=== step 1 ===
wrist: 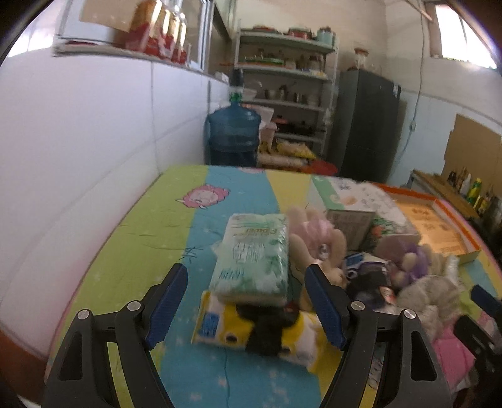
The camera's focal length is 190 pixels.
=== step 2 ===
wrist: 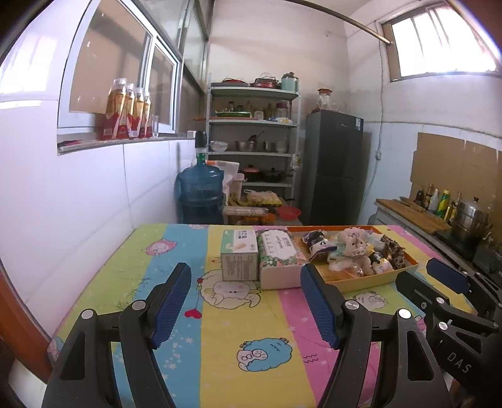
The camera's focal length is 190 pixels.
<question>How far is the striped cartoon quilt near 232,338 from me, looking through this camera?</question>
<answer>231 mm</answer>
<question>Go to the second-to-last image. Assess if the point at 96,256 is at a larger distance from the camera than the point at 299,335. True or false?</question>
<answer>true</answer>
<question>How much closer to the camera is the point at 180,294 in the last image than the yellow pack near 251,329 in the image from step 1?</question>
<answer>28 mm</answer>
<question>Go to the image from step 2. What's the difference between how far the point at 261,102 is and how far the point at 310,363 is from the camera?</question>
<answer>1914 mm</answer>
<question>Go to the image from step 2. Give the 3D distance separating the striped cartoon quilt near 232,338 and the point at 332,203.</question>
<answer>2137 mm</answer>
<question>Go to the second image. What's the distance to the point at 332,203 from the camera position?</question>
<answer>2090 mm</answer>
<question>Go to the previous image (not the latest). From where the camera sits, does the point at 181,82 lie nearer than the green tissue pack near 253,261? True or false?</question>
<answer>false</answer>
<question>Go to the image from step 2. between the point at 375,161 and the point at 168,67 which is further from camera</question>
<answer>the point at 375,161</answer>
